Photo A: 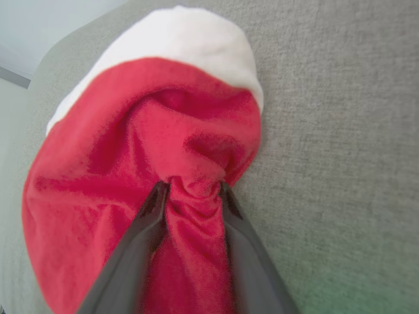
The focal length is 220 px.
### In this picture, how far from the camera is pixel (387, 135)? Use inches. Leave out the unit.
3.1

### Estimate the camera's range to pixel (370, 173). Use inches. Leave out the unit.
3.0

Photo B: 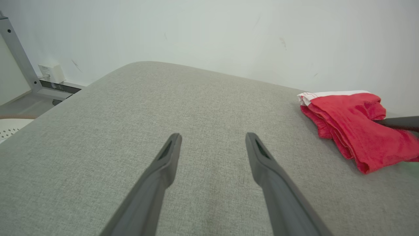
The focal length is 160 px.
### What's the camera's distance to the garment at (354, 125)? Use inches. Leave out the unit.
8.7

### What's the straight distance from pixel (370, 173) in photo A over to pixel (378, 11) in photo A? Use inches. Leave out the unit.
2.7

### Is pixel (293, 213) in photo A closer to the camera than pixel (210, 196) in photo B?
Yes

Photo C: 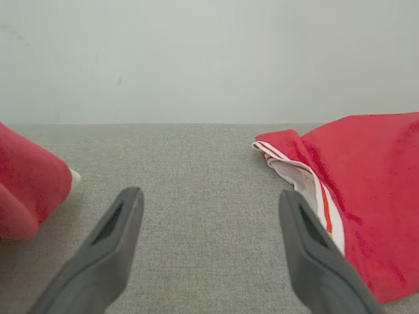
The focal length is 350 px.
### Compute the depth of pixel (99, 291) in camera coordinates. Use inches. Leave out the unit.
2.9

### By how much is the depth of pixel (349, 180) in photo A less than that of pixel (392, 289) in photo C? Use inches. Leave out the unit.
4.1

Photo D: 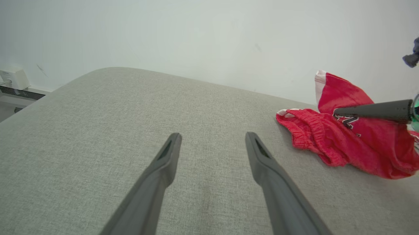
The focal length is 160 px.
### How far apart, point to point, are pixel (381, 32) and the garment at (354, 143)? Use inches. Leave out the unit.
22.5

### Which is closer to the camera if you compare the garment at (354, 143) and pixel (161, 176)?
pixel (161, 176)

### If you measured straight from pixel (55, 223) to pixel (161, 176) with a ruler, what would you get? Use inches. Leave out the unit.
5.9

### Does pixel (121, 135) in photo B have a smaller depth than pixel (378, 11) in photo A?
No

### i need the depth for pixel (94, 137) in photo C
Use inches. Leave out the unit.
15.0

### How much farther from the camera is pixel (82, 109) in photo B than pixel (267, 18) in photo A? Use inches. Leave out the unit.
5.3

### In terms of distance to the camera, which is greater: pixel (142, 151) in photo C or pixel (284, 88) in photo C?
pixel (284, 88) in photo C

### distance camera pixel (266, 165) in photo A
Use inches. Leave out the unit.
3.9

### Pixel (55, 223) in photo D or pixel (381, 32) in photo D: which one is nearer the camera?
pixel (55, 223) in photo D

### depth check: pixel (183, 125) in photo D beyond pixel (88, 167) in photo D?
Yes

